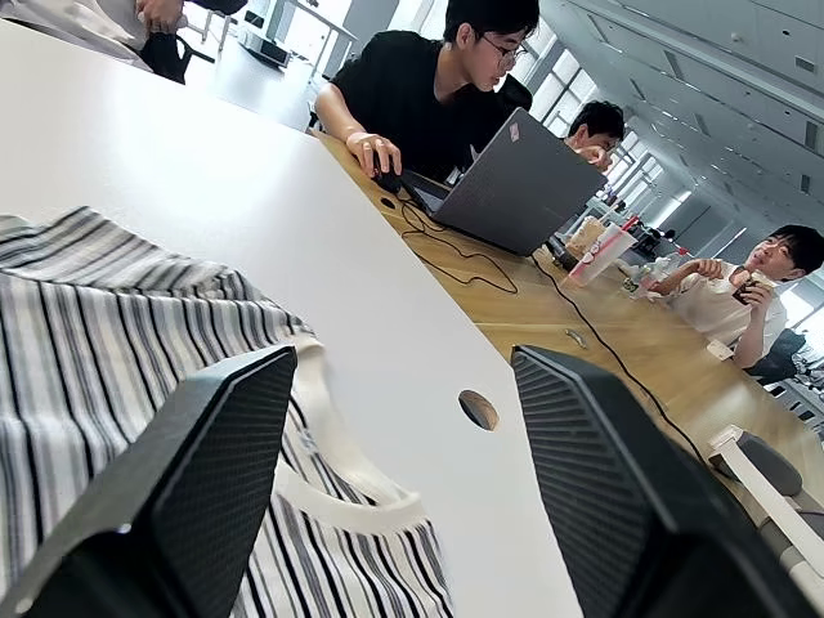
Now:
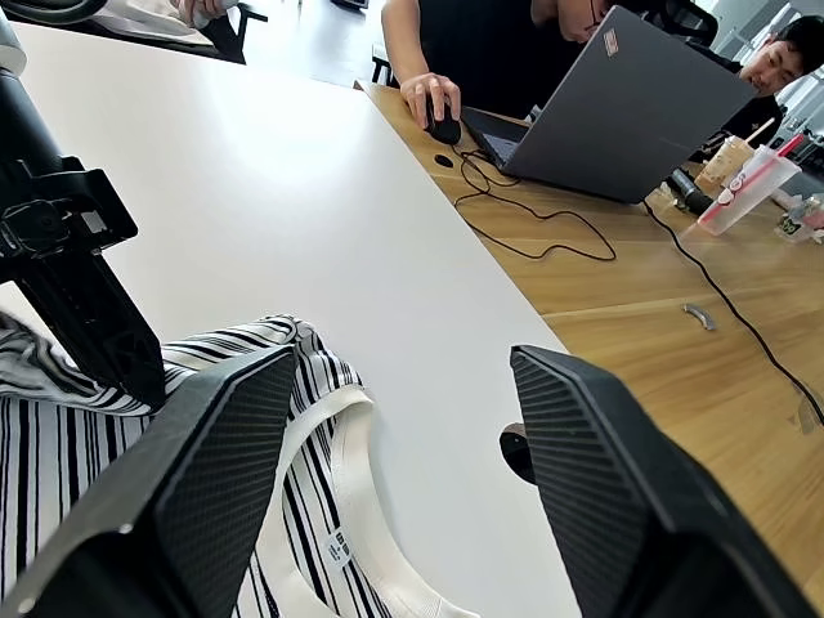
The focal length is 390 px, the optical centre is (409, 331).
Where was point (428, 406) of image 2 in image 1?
[405, 372]
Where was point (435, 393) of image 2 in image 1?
[409, 364]
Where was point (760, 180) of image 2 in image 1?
[611, 246]
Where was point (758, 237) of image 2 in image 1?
[611, 292]
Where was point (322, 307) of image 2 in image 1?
[317, 294]
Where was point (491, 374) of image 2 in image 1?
[445, 356]
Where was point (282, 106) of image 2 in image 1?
[253, 137]
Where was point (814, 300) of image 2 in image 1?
[651, 338]
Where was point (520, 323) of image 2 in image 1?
[460, 326]
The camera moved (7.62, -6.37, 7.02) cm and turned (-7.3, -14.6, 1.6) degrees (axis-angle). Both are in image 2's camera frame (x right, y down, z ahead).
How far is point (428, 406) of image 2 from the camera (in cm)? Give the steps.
In image 1: (405, 372)
Lens distortion: small
Without the rotation = (405, 372) rotated by (7.3, 14.6, -1.6) degrees = (507, 321)
Parallax in y = 321 − 406 = -85 px
Pixels from centre = 321 − 331 = -10 px
Depth = (focal length × move down − pixels from centre × move ahead) ÷ parallax = (390 × (-6.37) − (-10) × 7.02) ÷ (-85) = (-2484.3 − (-70.2)) ÷ (-85) = -2414.1 ÷ (-85) = 28.4 cm
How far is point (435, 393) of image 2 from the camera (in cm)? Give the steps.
In image 1: (409, 364)
Lens distortion: small
Without the rotation = (409, 364) rotated by (7.3, 14.6, -1.6) degrees = (511, 313)
Parallax in y = 313 − 393 = -80 px
Pixels from centre = 313 − 331 = -18 px
Depth = (focal length × move down − pixels from centre × move ahead) ÷ parallax = (390 × (-6.37) − (-18) × 7.02) ÷ (-80) = (-2484.3 − (-126.36)) ÷ (-80) = -2357.94 ÷ (-80) = 29.5 cm
